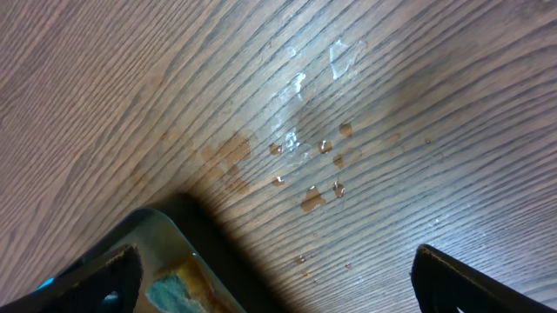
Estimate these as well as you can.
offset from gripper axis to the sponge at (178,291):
left by 9 cm and down by 14 cm
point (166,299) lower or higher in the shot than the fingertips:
lower
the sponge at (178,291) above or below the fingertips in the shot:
below
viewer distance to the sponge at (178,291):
25 cm
